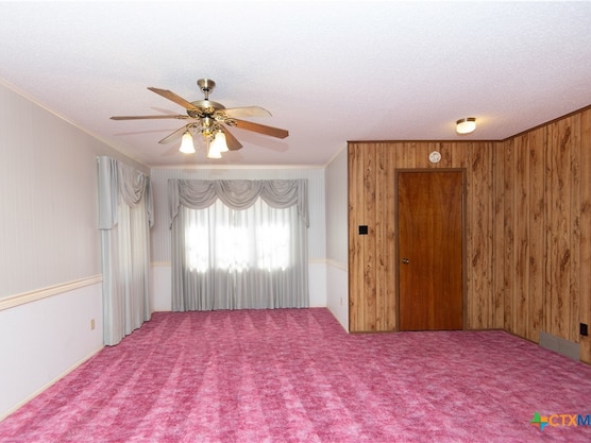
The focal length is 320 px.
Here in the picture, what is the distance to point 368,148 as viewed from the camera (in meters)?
4.19

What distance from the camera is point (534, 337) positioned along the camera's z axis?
12.6ft

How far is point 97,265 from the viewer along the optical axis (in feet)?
11.5

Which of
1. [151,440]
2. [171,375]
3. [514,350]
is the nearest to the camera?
[151,440]

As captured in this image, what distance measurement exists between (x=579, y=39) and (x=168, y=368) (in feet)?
13.1

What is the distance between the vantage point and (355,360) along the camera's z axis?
331 centimetres

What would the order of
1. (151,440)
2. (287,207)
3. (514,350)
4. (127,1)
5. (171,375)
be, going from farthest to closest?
(287,207)
(514,350)
(171,375)
(151,440)
(127,1)

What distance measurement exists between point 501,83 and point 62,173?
3.87 m

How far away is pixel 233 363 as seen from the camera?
320 centimetres

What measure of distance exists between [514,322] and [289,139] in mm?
3630

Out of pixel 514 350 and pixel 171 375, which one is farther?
pixel 514 350

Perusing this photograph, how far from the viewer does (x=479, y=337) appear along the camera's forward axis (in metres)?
4.04

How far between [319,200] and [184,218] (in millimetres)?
2360

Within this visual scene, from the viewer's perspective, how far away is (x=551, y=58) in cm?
218

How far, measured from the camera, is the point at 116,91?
2464mm

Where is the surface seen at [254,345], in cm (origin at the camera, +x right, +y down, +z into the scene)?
(-48, 145, 371)

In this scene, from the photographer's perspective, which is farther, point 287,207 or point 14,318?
point 287,207

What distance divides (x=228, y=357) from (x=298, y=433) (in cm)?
145

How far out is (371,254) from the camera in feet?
13.8

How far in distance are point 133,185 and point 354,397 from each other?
146 inches

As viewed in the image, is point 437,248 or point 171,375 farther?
point 437,248

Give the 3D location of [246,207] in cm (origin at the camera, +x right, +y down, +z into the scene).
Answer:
(-84, -23, 538)

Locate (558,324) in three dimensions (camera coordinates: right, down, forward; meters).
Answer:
(2.77, 1.09, 3.53)
